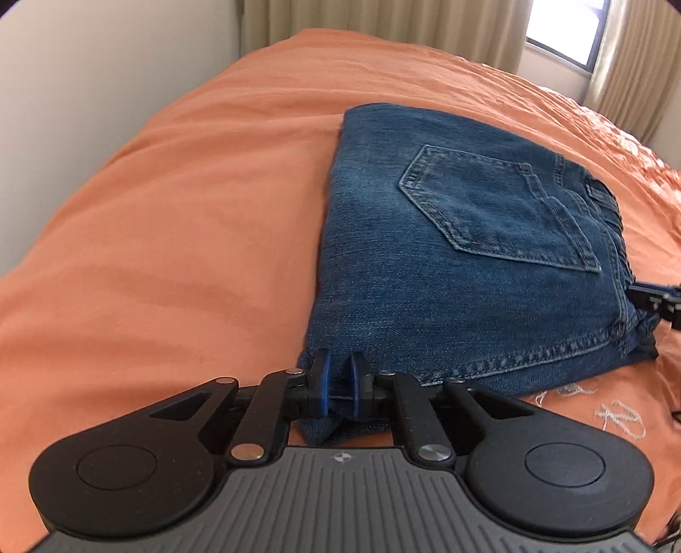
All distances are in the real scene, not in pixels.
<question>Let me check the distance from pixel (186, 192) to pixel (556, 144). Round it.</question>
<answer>0.51 m</answer>
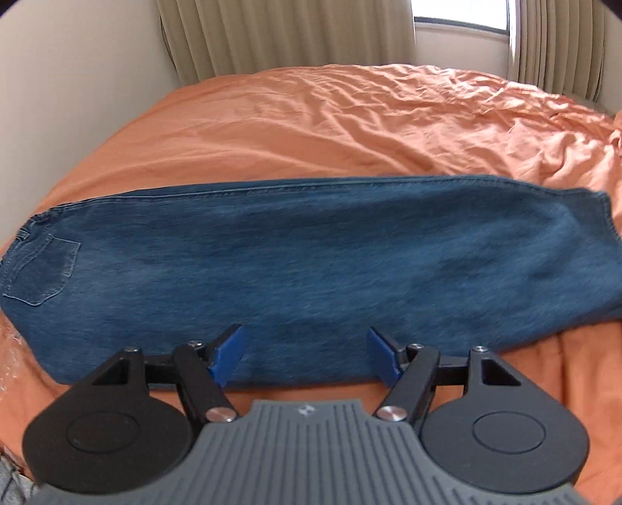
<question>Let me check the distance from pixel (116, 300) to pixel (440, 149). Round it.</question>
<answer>0.44 m</answer>
